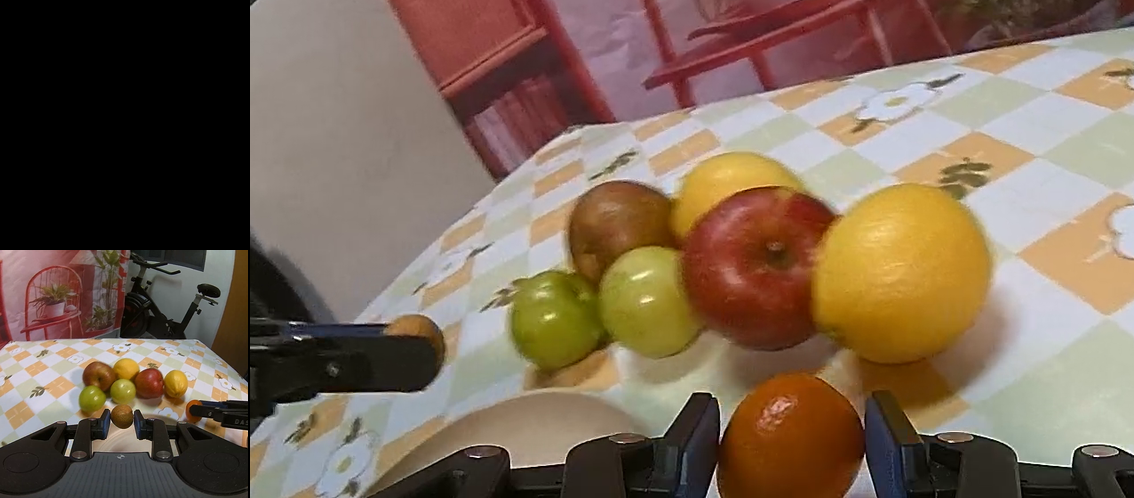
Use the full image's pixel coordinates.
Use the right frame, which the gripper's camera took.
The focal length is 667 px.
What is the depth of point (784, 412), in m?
0.135
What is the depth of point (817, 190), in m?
0.365
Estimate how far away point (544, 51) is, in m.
0.874
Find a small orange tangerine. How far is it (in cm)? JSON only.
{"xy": [792, 451], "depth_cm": 13.1}
